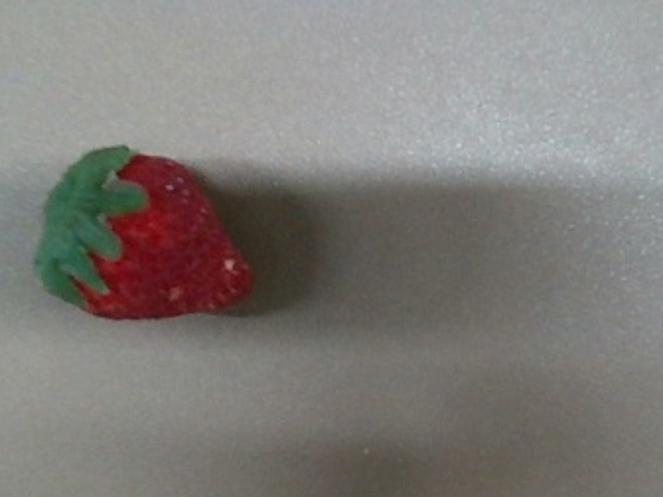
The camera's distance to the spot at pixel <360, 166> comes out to 15 centimeters.
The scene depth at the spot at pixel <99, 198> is 14 centimeters.
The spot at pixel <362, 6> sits 15 centimeters from the camera.
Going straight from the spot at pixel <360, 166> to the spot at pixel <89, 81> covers 6 centimeters.
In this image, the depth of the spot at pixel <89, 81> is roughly 16 centimeters.
